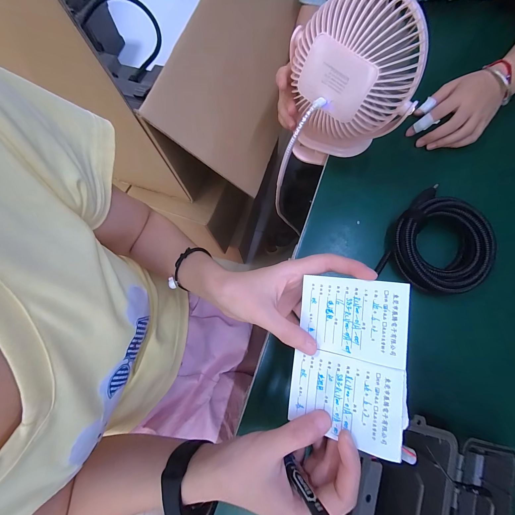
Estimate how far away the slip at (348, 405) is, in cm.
20.5
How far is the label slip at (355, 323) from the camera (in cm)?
21.2
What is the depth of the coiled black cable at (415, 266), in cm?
33.1
